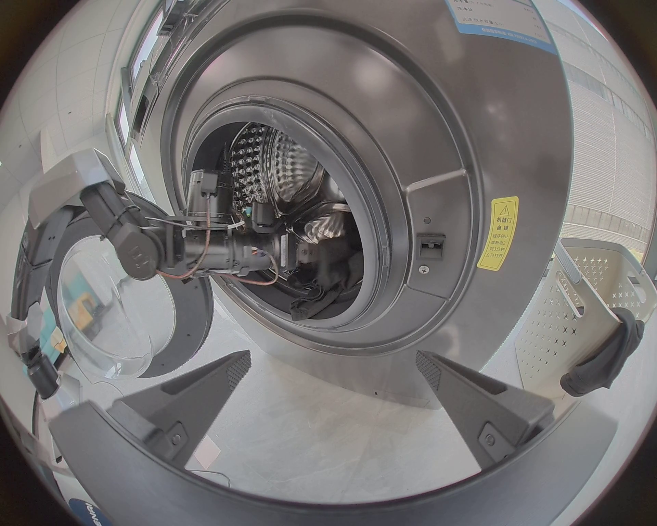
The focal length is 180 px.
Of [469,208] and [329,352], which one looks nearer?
[469,208]

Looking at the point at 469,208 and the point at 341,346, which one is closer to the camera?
the point at 469,208

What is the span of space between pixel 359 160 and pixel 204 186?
6.13 inches

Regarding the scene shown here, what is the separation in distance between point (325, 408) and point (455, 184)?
56.5 centimetres

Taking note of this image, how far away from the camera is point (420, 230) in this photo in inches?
4.85

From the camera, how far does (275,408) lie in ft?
1.410

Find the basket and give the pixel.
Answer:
(581,295)

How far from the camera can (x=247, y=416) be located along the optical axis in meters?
0.412

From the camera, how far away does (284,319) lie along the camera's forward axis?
1.077 feet

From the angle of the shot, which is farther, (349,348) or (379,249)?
(349,348)

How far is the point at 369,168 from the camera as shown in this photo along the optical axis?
113 mm

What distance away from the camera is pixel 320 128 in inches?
4.20

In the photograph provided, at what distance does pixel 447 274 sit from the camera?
0.129 metres

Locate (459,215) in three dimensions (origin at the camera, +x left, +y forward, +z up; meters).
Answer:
(-0.086, 0.100, 0.031)

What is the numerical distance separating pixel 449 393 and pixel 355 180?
0.138m

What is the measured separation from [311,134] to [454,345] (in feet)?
0.810

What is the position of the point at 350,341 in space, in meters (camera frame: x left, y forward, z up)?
(-0.033, 0.268, -0.125)

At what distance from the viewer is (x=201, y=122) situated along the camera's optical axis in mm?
138
